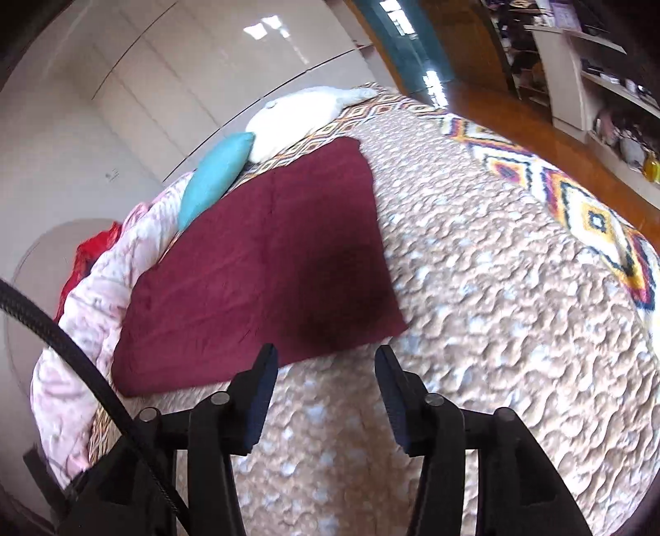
Question: what depth is the spot at (397,99) at
Options: 323 millimeters | 96 millimeters | 176 millimeters | 592 millimeters
Answer: 592 millimeters

Question: Distance of the spot at (311,416) relative to the spot at (316,466)?
Options: 25 millimeters | 41 millimeters
Answer: 41 millimeters

Question: Compute the norm of the vector from the spot at (332,437) to the spot at (397,99).
Options: 1250 millimeters | 351 millimeters | 536 millimeters | 819 millimeters
Answer: 819 millimeters

Question: What depth does the camera see the spot at (480,301) at?
Options: 554 millimeters | 1038 millimeters | 158 millimeters | 296 millimeters
Answer: 158 millimeters

Question: The spot at (480,301) from the spot at (226,419), distance?
Options: 372 millimeters | 253 millimeters | 172 millimeters
Answer: 172 millimeters

